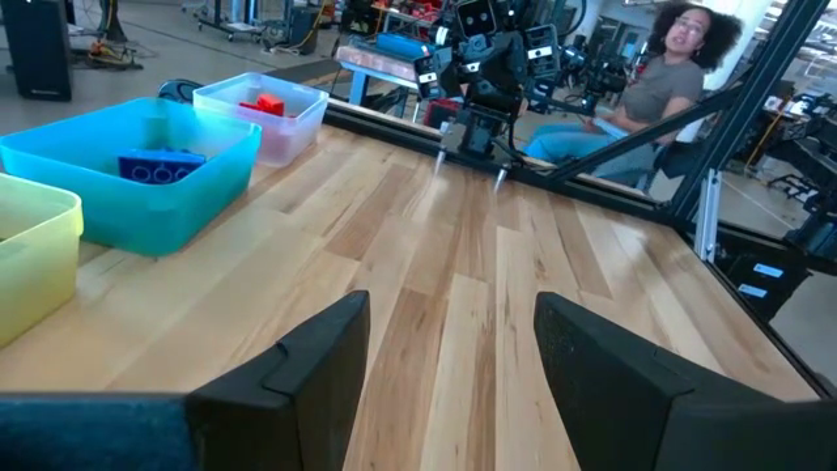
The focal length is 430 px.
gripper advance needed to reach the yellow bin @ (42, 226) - 11.8cm.
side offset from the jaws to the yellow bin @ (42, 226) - 21.6cm to the left.
